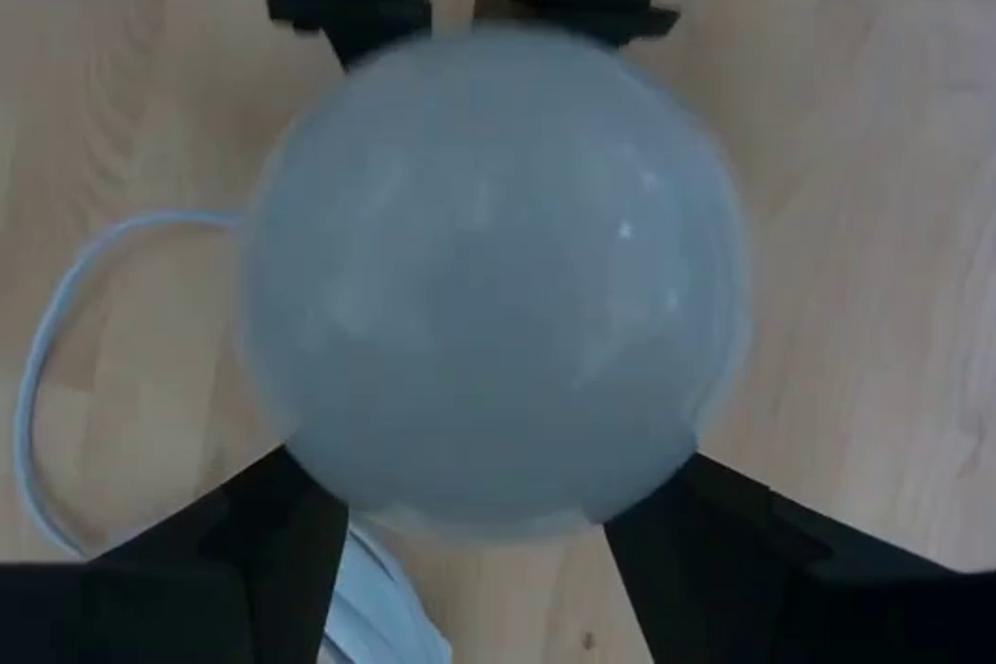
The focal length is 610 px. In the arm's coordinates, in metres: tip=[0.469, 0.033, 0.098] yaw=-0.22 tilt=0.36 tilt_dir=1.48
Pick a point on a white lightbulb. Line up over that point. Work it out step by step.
White lightbulb: at (494, 280)
Where the gripper would land: (472, 433)
Offset right in the image ~ 0.000 m
Offset up in the image ~ 0.025 m
Image right, in the arm's axes = (cos(yaw), sin(yaw)) = (cos(-0.22), sin(-0.22)) = (0.976, -0.218)
Image up, in the arm's axes = (-sin(yaw), cos(yaw)) = (0.218, 0.976)
Move = offset right * image right + offset up * image up = 0.000 * (0.976, -0.218) + 0.025 * (0.218, 0.976) = (0.005, 0.024) m
Goal = tip + move = (0.469, 0.033) + (0.005, 0.024) = (0.474, 0.057) m
Length of the move = sqrt(0.005**2 + 0.024**2) = 0.025 m
Lined up to begin with (within 0.02 m)? 0.025 >= 0.02, so no
